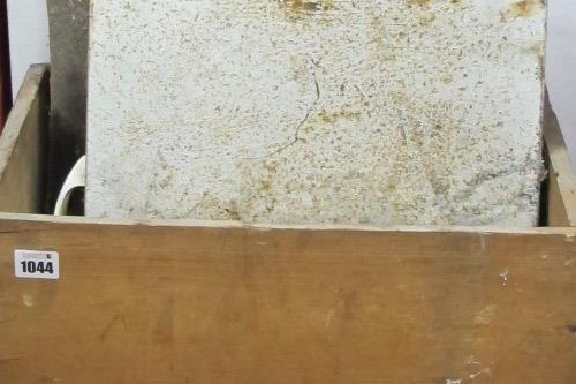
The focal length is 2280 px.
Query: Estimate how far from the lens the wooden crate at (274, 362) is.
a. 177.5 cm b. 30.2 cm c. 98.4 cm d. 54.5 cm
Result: a.
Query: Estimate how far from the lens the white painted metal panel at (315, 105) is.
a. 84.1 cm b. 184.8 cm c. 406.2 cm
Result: b.
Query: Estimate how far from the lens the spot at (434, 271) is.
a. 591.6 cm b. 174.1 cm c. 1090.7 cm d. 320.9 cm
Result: b.
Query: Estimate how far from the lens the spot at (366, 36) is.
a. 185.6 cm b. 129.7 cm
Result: a.
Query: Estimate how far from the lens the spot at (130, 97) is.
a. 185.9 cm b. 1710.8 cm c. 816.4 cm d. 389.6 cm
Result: a.
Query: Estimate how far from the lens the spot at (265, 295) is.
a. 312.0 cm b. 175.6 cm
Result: b.
